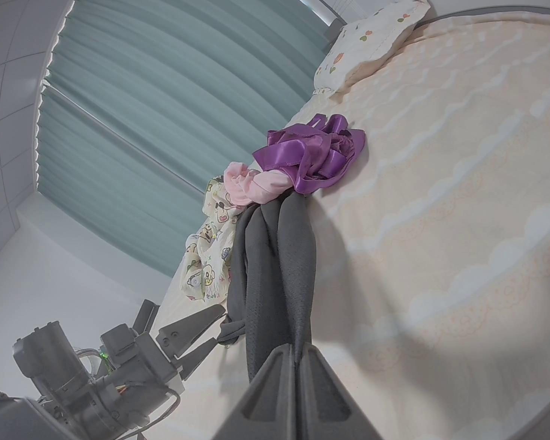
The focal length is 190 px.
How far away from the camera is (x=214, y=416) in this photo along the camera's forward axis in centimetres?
16.3

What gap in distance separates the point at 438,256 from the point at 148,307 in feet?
9.837

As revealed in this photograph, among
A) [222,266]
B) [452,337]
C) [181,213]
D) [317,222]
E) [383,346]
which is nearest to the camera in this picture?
[452,337]

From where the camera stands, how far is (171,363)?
12.9 cm

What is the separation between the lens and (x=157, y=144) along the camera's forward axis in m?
1.560

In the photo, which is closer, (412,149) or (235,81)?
(412,149)

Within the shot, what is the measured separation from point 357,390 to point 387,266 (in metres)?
0.089

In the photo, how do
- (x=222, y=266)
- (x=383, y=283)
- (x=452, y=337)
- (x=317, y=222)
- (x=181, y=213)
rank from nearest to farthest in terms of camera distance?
(x=452, y=337), (x=383, y=283), (x=317, y=222), (x=222, y=266), (x=181, y=213)

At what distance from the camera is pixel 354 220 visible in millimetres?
186

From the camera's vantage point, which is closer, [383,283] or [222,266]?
[383,283]

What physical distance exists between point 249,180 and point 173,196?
1.858m

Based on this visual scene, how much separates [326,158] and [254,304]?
20.6cm

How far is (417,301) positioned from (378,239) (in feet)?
0.211

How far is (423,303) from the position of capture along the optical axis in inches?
3.51

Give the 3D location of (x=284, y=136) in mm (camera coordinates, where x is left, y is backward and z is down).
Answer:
(-15, -312, -138)

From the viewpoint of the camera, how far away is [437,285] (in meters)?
0.088

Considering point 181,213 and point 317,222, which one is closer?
point 317,222

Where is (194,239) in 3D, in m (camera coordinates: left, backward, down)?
(0.169, -0.393, 0.038)

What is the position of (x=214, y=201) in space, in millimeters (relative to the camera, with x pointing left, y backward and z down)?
(130, -412, -41)

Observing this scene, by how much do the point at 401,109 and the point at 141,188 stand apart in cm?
223.4

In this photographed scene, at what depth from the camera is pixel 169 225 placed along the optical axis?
210.7cm

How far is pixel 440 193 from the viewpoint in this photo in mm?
121

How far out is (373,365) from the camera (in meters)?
0.089
